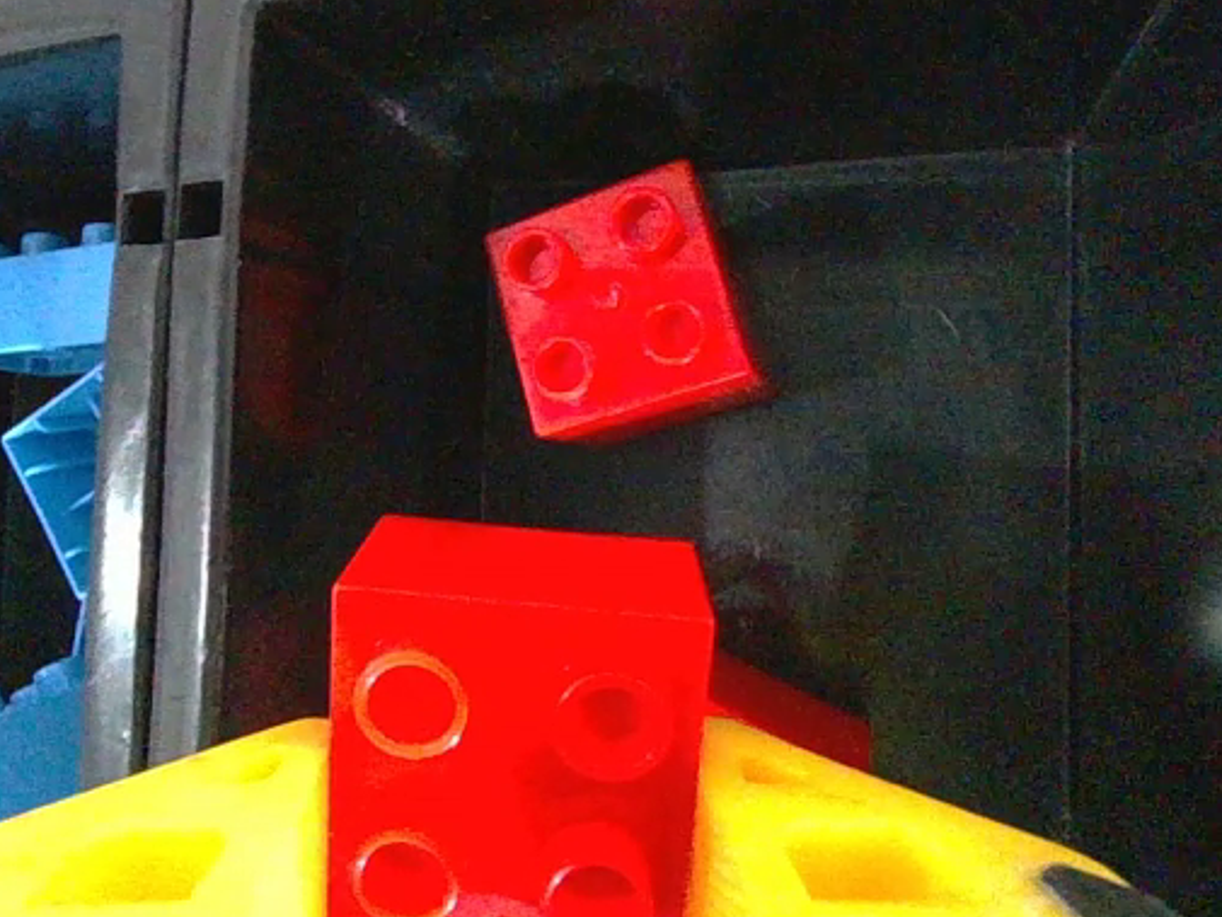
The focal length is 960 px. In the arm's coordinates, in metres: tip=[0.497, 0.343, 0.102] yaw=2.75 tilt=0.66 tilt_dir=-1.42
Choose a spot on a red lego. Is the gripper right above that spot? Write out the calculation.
Red lego: pixel (514, 760)
Going straight down, the gripper lands at: (506, 772)
Gap right in the picture ≈ 0.008 m
Gap up in the picture ≈ 0.005 m
Picture right, in the arm's axes = (cos(yaw), sin(yaw)) = (cos(2.75), sin(2.75)) = (-0.924, 0.382)
Picture up, in the arm's axes = (-sin(yaw), cos(yaw)) = (-0.382, -0.924)
Move = gap right · picture right + gap up · picture up = 0.008 · (-0.924, 0.382) + 0.005 · (-0.382, -0.924) = (-0.009, -0.002) m
Target = tip + move = (0.497, 0.343) + (-0.009, -0.002) = (0.488, 0.341) m
Length of the move = √((-0.009)² + (-0.002)²) = 0.009 m
Lined up (within 0.02 m)? 0.009 < 0.02, so yes
